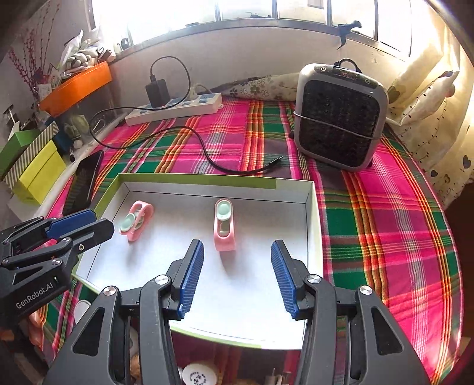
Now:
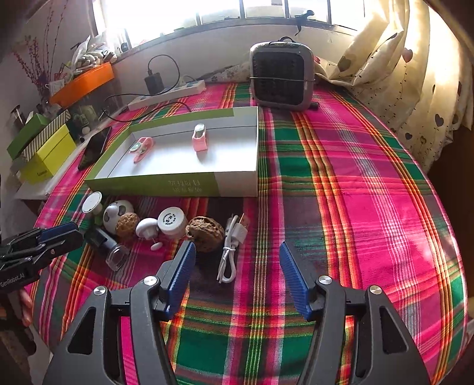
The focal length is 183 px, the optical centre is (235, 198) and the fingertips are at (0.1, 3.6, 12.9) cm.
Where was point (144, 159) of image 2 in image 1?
[142, 239]
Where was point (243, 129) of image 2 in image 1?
[287, 206]
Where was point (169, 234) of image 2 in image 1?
out of view
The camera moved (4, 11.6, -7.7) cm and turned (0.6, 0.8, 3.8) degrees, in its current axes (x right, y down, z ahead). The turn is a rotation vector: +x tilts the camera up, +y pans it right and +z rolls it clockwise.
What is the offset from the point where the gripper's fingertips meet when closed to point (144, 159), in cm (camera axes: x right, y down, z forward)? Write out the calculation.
In image 1: (142, 239)
Lens distortion: too large to triangulate
Estimated depth ≈ 25.7 cm
Right of the camera ≈ -14.3 cm
Down from the camera ≈ -6.2 cm
Offset = (right, down, depth) − fingertips = (-14.3, -6.2, 25.7) − (0.1, 3.6, 12.9) = (-14.4, -9.8, 12.8) cm
Between the fingers? no
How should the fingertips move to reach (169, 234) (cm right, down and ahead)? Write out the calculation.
In image 1: out of view, so can't triangulate
Estimated depth ≈ 15.4 cm
Right of the camera ≈ -5.9 cm
Down from the camera ≈ 3.2 cm
Offset = (right, down, depth) − fingertips = (-5.9, 3.2, 15.4) − (0.1, 3.6, 12.9) = (-6.0, -0.4, 2.5) cm
Between the fingers? no
